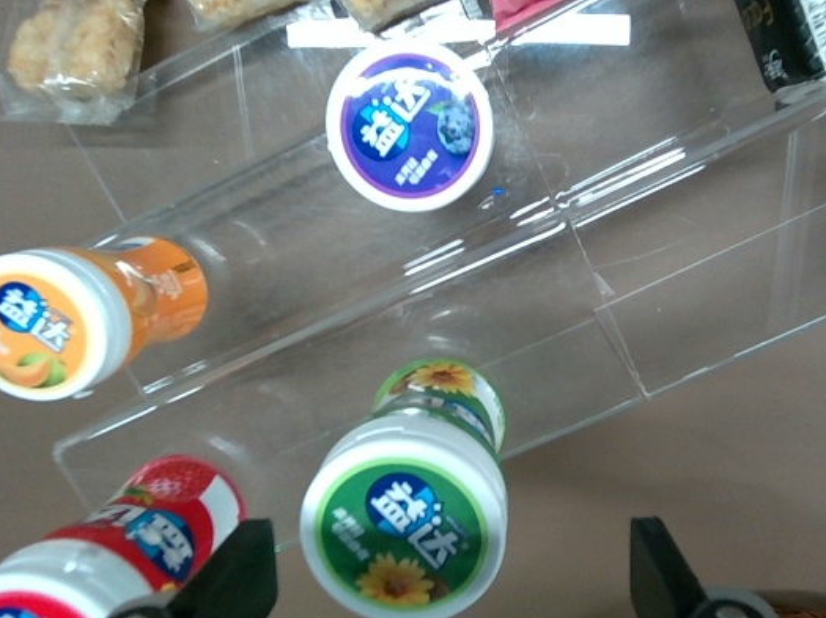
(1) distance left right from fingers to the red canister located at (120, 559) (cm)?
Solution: 10 to the left
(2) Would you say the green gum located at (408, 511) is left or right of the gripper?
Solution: left
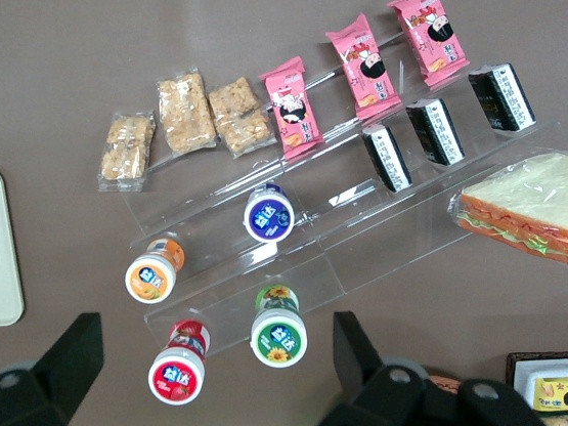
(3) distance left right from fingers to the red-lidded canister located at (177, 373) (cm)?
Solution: 6 to the left
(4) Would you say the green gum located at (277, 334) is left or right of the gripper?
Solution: right
